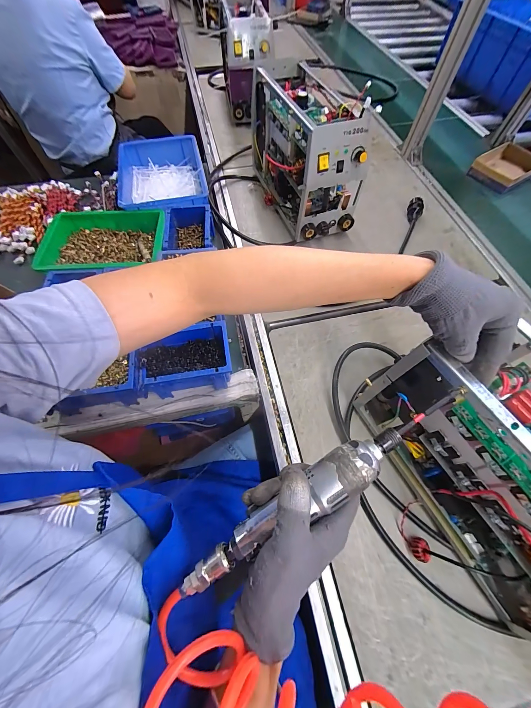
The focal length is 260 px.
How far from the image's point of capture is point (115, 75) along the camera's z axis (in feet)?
3.10

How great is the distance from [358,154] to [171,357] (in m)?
0.54

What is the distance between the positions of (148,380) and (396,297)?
1.174 ft

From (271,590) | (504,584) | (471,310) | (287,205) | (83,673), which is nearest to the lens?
(83,673)

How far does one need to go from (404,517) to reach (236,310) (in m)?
0.41

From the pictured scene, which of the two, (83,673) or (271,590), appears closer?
(83,673)

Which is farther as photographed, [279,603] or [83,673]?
[279,603]

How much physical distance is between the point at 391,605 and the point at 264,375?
39.0cm

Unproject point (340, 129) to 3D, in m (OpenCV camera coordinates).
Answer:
(0.141, -0.424, 0.496)

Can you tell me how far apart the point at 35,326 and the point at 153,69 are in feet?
5.38

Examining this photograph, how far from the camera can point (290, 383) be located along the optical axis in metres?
0.51

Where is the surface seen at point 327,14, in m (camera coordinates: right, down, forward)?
(0.349, -1.910, 1.480)

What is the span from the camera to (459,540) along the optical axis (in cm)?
38.3

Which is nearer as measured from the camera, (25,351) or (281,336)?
(25,351)

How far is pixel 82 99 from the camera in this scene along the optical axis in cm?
90.5

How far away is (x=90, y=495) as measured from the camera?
9.16 inches

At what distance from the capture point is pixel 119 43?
46.93 inches

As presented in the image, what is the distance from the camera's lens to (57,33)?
804 mm

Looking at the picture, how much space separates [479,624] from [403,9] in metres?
3.03

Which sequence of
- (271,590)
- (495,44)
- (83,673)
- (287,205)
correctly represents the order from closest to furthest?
(83,673) < (271,590) < (287,205) < (495,44)

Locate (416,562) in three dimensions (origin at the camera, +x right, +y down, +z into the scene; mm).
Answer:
(220, 304, 384)

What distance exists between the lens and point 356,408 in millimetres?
474

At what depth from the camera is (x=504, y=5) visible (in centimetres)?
105.8
